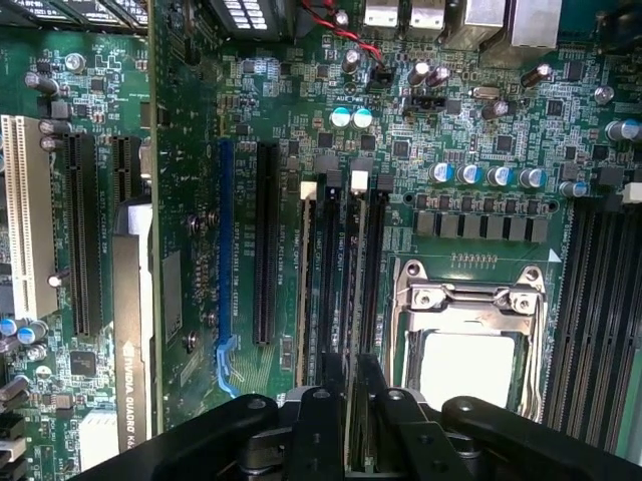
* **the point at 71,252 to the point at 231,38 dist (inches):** 4.5
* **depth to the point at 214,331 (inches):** 6.6
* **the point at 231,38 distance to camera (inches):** 6.5
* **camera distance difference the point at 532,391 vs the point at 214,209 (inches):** 1.3
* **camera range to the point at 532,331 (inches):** 7.2
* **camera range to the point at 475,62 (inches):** 6.6
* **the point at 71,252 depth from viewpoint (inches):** 6.7
